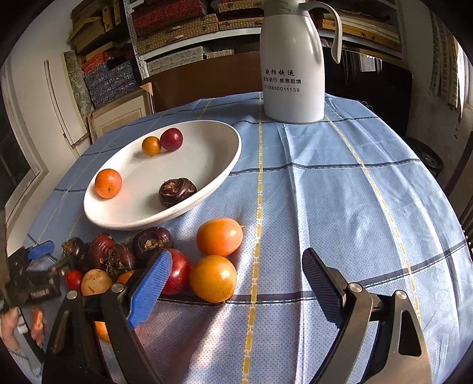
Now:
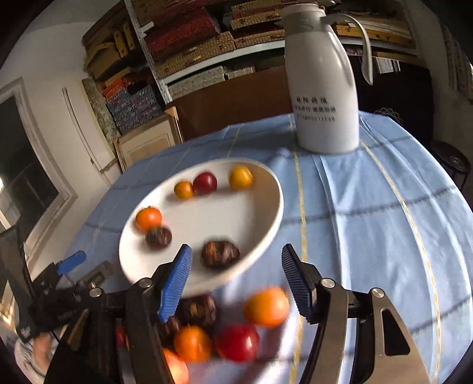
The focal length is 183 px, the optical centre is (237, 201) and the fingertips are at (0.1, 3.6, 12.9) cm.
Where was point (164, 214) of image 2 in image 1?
[129, 168]
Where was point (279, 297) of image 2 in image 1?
[232, 226]
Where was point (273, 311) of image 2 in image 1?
[224, 240]
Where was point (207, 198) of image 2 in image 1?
[172, 152]
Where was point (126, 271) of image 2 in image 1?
[88, 214]
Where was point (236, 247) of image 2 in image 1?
[193, 183]
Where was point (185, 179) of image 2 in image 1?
[152, 135]
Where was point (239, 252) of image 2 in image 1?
[196, 187]
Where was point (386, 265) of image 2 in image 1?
[345, 212]
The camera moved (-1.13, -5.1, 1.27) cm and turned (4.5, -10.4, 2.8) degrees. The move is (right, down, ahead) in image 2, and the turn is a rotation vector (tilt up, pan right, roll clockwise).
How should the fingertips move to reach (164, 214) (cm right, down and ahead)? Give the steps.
Same point in image 1: (129, 168)
Lens distortion: too large to triangulate
Depth by eye: about 30.8 cm
Right of the camera: about -13.2 cm
Down from the camera: about 2.4 cm
From the fingertips = (right, down, depth) - fingertips = (-13.2, 2.4, 30.8) - (0.1, 3.6, 12.9) = (-13.3, -1.2, 17.9) cm
Between the fingers? no
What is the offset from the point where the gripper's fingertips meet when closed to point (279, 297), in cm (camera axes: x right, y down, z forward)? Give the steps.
Same point in image 1: (232, 226)
Lens distortion: too large to triangulate
Depth by eye: about 13.4 cm
Right of the camera: about 3.5 cm
Down from the camera: about 8.0 cm
From the fingertips = (right, down, depth) - fingertips = (3.5, 8.0, 13.4) - (0.1, 3.6, 12.9) = (3.4, 4.4, 0.5) cm
Between the fingers? no
